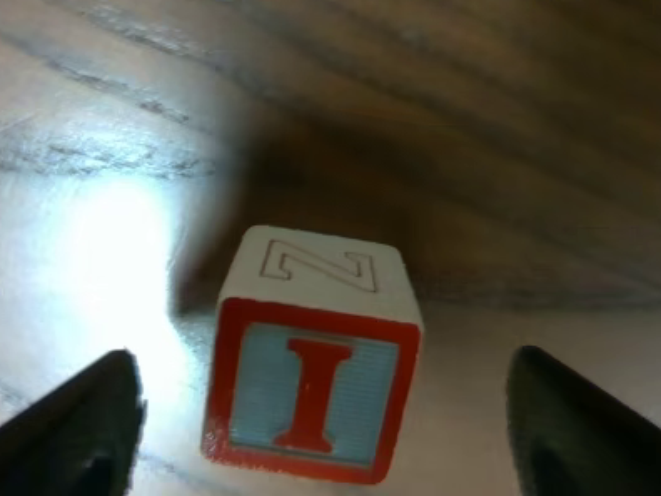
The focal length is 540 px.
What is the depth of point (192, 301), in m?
0.112
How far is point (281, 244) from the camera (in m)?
0.098
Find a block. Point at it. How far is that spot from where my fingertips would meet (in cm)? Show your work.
Where the fingertips would meet: at (315, 391), depth ≈ 9.5 cm
Block: at (319, 321), depth ≈ 7.9 cm
Ahead = object depth - fingertip depth = 7.9 - 9.5 = -1.6 cm
Right of the fingertips ≈ 0.1 cm
Down from the fingertips ≈ -1.6 cm
Distance = √(ahead² + right² + down²) = √((-1.6)² + 0.1² + (-1.6)²) = 2.3 cm
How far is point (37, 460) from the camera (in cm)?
6.4
